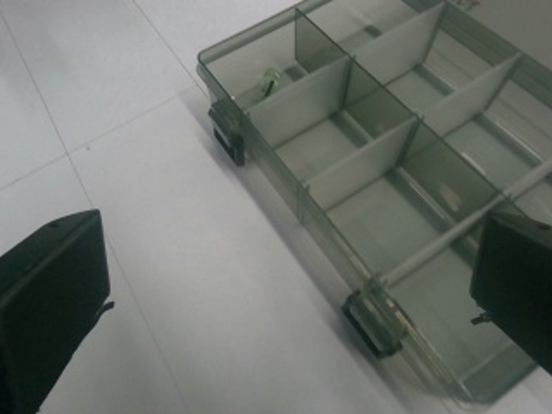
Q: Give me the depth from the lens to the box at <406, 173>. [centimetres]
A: 20.3
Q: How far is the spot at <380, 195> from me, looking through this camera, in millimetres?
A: 200
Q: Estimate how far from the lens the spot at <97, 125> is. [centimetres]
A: 23.1
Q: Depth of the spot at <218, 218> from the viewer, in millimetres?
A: 200
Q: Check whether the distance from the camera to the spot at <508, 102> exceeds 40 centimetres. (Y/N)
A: N
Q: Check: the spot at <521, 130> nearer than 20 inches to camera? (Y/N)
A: Y
